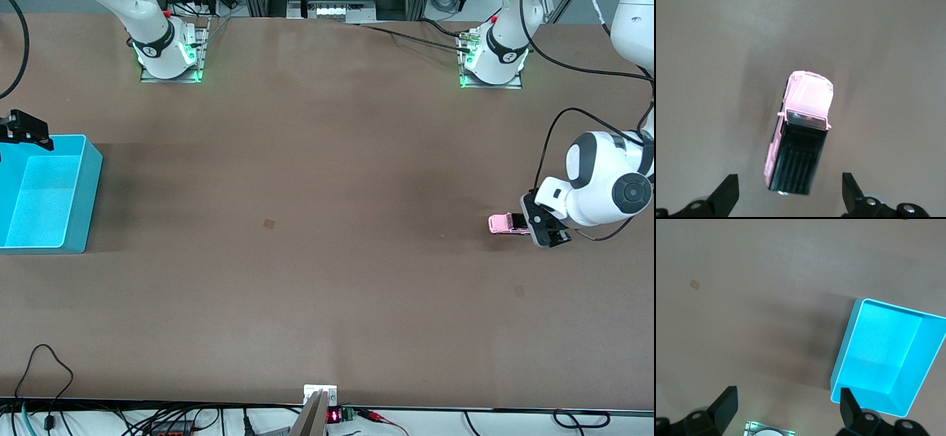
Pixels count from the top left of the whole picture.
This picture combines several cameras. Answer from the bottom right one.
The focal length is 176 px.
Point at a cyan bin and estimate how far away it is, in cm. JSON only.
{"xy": [841, 359], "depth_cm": 49.7}
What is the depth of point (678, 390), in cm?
65.7
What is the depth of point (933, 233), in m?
0.48
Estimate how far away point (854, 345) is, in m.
0.58
